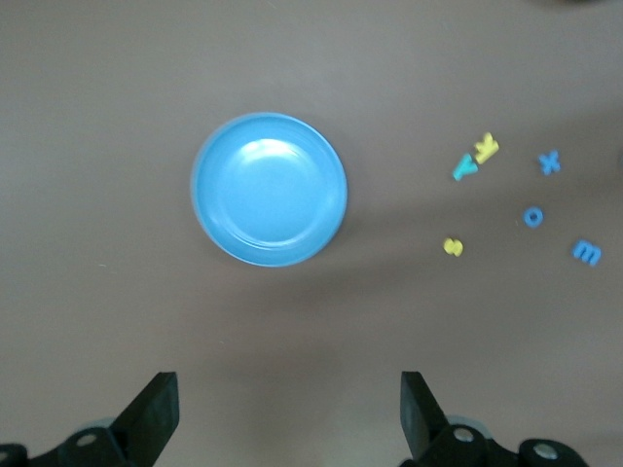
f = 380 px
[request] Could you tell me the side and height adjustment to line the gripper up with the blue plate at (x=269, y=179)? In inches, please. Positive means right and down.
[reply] [-2.0, -4.3]
